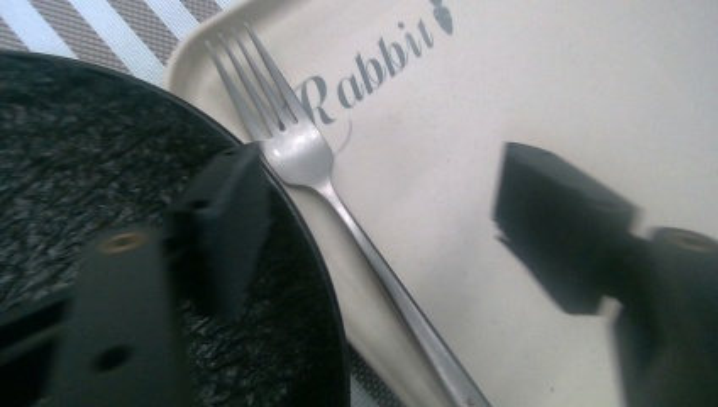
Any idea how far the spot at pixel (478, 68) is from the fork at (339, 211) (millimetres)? 90 millimetres
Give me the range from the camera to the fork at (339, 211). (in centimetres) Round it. 14 centimetres
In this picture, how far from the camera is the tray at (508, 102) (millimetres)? 162 millimetres
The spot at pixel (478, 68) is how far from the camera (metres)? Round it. 0.16 metres
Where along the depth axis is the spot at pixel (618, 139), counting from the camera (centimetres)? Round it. 17 centimetres
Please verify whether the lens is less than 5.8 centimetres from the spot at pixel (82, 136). no
